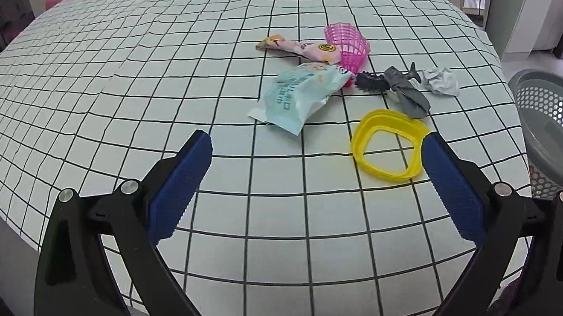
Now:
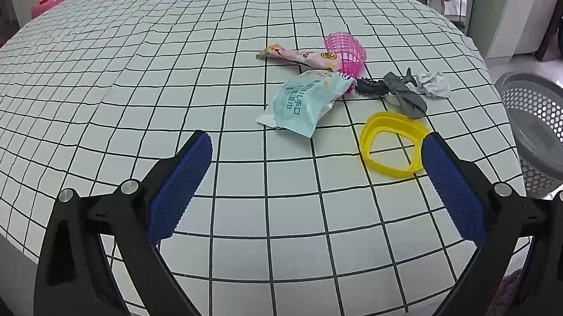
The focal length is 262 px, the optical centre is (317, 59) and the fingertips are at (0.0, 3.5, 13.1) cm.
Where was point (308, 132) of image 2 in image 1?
[295, 128]
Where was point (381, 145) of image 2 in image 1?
[377, 146]
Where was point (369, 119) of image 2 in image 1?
[365, 117]
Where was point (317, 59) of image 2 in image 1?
[314, 51]
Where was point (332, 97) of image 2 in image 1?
[326, 92]
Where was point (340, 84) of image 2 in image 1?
[337, 78]
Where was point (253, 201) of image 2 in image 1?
[235, 198]
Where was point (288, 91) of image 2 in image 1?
[279, 85]
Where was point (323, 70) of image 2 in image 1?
[320, 63]
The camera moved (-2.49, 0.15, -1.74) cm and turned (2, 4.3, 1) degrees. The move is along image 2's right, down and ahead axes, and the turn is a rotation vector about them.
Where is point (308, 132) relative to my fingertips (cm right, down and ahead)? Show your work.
Same point in image 1: (295, 128)
Lens distortion: small
Without the rotation = (295, 128) rotated by (-2, -4.3, -1) degrees = (276, 139)
Shift in x = 276 - 308 = -32 px
Pixels from centre = 276 - 317 = -41 px
Depth = (focal length * move right - pixels from centre * move ahead) / shift = (262 * (-2.49) - (-41) * (-1.74)) / (-32) = (-652.38 - 71.34) / (-32) = -723.72 / (-32) = 22.6 cm
Right of the camera = (x - centre x) * depth / focal length = (308 - 317) * 22.6 / 262 = -0.8 cm
Down from the camera = (y - centre y) * depth / focal length = (132 - 59) * 22.6 / 262 = 6.3 cm
Offset = (right, down, depth) - fingertips = (-0.8, 6.3, 22.6) - (0.0, 3.5, 13.1) = (-0.8, 2.8, 9.5) cm
Between the fingers? no
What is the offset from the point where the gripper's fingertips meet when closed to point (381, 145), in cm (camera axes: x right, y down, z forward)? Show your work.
Same point in image 1: (377, 146)
Lens distortion: small
Without the rotation = (377, 146) rotated by (-2, -4.3, -1) degrees = (359, 154)
Shift in x = 359 - 381 = -22 px
Pixels from centre = 359 - 317 = 42 px
Depth = (focal length * move right - pixels from centre * move ahead) / shift = (262 * (-2.49) - 42 * (-1.74)) / (-22) = (-652.38 - (-73.08)) / (-22) = -579.3 / (-22) = 26.3 cm
Right of the camera: about 6.9 cm
Down from the camera: about 9.2 cm
Offset = (right, down, depth) - fingertips = (6.9, 9.2, 26.3) - (0.0, 3.5, 13.1) = (6.9, 5.7, 13.2) cm
Between the fingers? no
